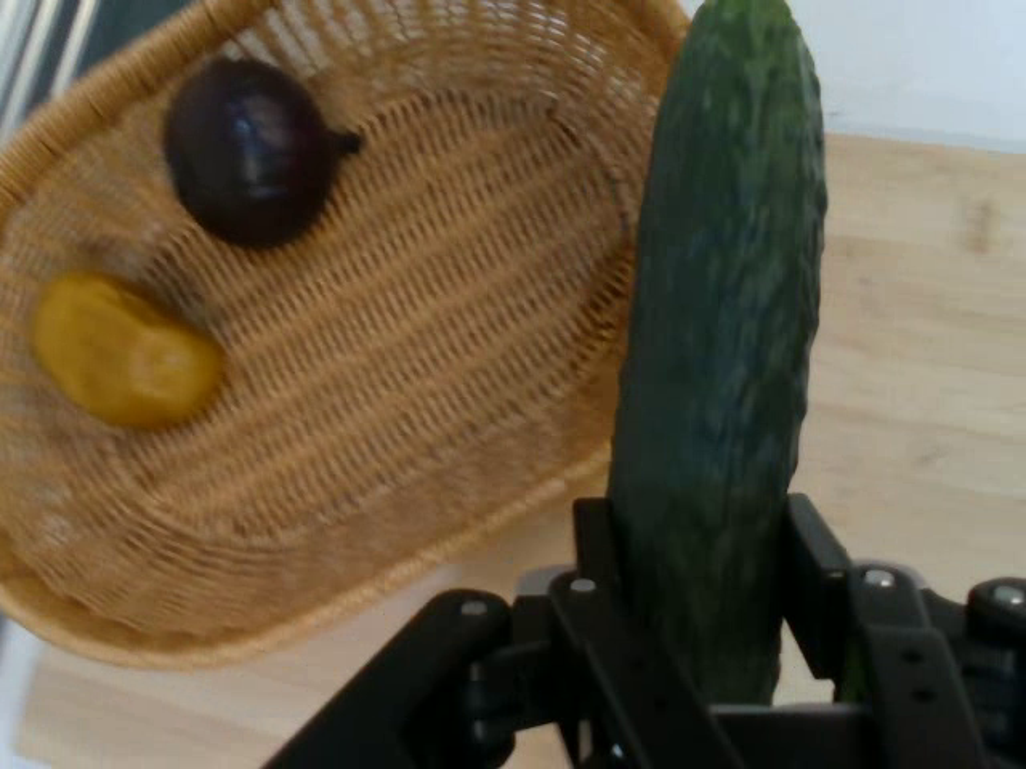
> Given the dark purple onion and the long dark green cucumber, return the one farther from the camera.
the dark purple onion
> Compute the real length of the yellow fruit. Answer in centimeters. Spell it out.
nine centimetres
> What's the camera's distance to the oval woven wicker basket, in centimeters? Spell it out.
forty-four centimetres
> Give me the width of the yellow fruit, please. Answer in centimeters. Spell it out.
six centimetres
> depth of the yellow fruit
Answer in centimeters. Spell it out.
forty-two centimetres
